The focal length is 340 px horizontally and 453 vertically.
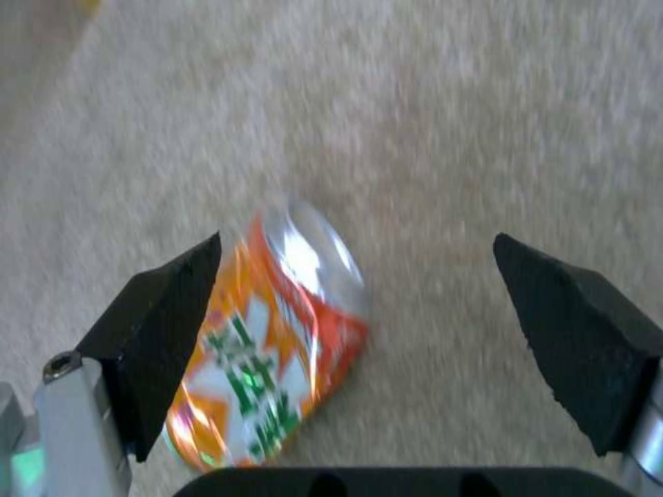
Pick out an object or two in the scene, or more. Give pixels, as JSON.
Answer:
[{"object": "beige carpet", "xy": [449, 138]}, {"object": "crushed orange can", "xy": [273, 346]}]

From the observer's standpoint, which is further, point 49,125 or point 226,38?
point 49,125

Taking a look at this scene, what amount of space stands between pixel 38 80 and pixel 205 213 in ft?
1.347

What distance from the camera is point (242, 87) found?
25.0 cm

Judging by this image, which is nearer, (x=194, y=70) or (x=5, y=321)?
(x=194, y=70)

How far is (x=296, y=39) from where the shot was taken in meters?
0.234

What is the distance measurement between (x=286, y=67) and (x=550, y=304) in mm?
198

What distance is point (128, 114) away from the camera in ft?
1.064

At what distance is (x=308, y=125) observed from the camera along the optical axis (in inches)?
8.51

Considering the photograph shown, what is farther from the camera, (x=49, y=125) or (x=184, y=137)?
(x=49, y=125)

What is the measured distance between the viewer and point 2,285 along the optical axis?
40.3 centimetres

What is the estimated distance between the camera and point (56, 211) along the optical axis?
0.369m

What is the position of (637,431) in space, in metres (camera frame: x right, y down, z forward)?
(0.066, 0.030, 0.072)

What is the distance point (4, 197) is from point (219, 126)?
40.5 cm

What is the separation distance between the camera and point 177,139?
27.6cm

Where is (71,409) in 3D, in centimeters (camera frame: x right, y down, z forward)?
(-4.9, 2.3, 6.2)

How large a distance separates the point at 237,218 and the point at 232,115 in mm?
63

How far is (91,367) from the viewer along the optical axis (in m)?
0.068
